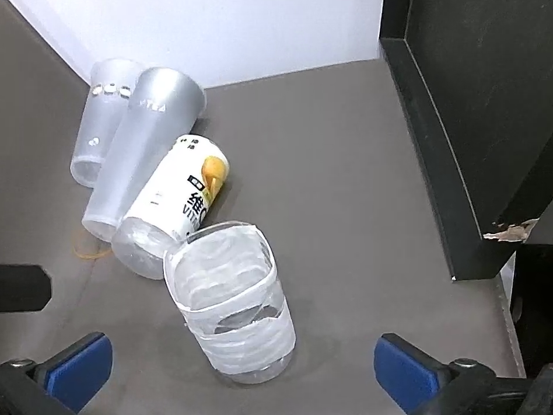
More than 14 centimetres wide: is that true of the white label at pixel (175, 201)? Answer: no
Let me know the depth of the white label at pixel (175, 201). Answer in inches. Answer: 14.0
